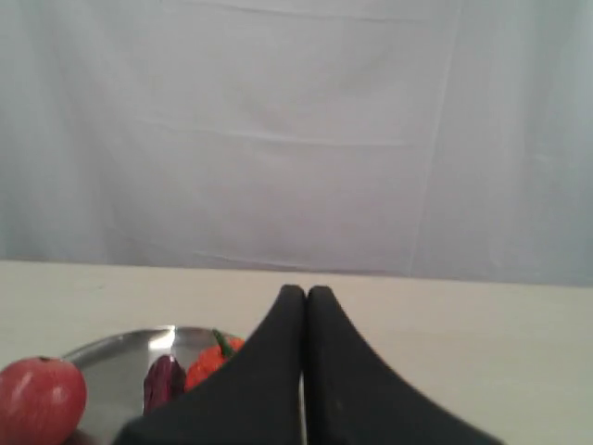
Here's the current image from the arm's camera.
How far is the surface at (52, 376) beyond the surface at (437, 408) as seen from the camera, in millimeters? 310
How far is the surface at (339, 137) beyond the surface at (204, 307) as seen from the camera, in millimeters? 159
Work out how far the surface at (469, 177) is from the camera's viewpoint. (Unit: millimeters) 820
Depth of the surface at (141, 213) from the viewer, in millimeters? 858
Depth of the surface at (447, 75) from the viewer, in millimeters? 771
